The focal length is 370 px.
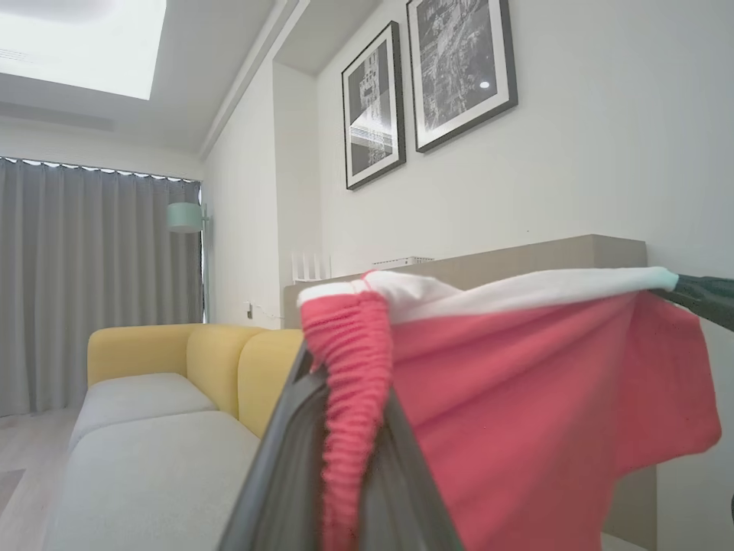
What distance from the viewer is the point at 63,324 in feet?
9.459

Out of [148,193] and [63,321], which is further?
[148,193]

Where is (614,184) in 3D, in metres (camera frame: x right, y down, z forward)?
(0.601, -0.220, 0.959)

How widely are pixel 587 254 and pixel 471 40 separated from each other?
0.914 metres

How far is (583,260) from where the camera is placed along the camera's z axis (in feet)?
2.475

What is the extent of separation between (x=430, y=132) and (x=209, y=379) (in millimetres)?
1594

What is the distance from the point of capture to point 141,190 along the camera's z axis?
11.097 feet

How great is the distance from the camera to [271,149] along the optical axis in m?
2.094

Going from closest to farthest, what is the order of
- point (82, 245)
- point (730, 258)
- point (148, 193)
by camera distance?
point (730, 258)
point (82, 245)
point (148, 193)

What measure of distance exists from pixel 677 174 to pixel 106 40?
2834 mm

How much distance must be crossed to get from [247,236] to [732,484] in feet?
7.799

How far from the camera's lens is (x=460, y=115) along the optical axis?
131.3 cm

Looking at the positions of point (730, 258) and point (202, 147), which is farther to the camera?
point (202, 147)

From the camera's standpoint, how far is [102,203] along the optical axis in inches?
124.64

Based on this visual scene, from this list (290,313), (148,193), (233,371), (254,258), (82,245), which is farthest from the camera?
(148,193)

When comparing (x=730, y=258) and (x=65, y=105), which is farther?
(x=65, y=105)

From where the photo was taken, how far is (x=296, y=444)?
62 mm

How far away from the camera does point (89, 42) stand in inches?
83.31

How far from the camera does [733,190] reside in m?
0.777

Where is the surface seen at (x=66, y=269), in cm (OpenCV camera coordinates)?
(-256.3, -5.5, 293.8)

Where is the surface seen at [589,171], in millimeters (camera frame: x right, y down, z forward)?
(568, -266, 1006)

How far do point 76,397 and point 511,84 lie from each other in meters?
3.709

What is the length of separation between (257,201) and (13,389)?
2.542 meters
